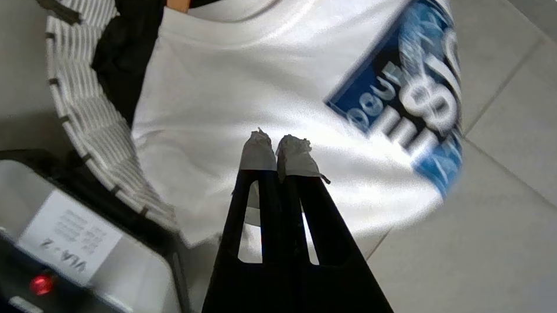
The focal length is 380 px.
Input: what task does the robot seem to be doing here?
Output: handling laundry
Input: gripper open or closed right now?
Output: nearly closed
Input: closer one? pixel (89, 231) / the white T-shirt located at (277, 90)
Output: The white T-shirt located at (277, 90).
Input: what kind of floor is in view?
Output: It's a light grey tiled floor.
